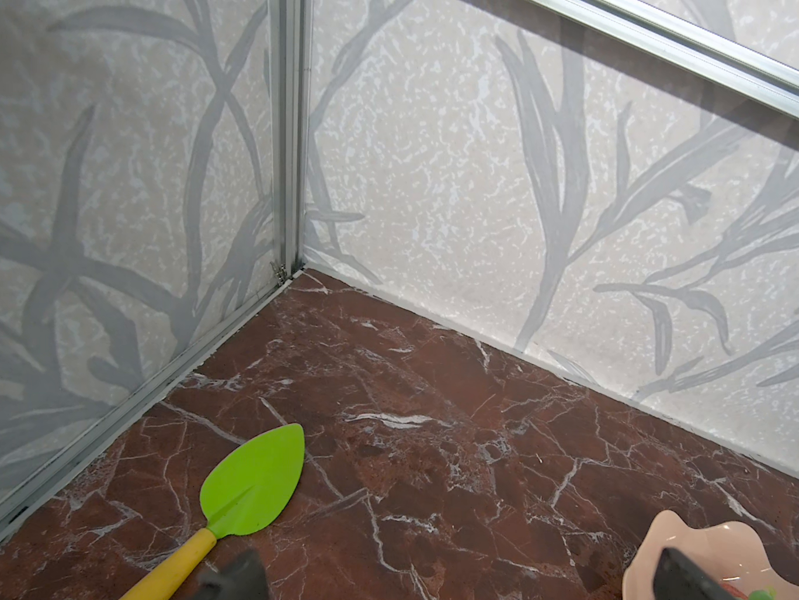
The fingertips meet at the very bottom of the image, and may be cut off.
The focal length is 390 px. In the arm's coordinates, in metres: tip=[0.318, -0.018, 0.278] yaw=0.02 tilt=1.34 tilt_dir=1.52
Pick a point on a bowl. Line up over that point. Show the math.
Bowl: at (723, 548)
Spot straight below the gripper: below the picture
Offset right in the picture ≈ 0.356 m
Offset up in the picture ≈ 0.140 m
Picture right, in the arm's axes = (cos(yaw), sin(yaw)) = (cos(0.02), sin(0.02)) = (1.000, 0.020)
Picture up, in the arm's axes = (-sin(yaw), cos(yaw)) = (-0.020, 1.000)
Move = offset right * picture right + offset up * picture up = 0.356 * (1.000, 0.020) + 0.140 * (-0.020, 1.000) = (0.353, 0.147) m
New position = tip + move = (0.318, -0.018) + (0.353, 0.147) = (0.671, 0.129) m
Length of the move = sqrt(0.353^2 + 0.147^2) = 0.382 m
Already lined up (within 0.02 m)? 0.382 >= 0.02, so no
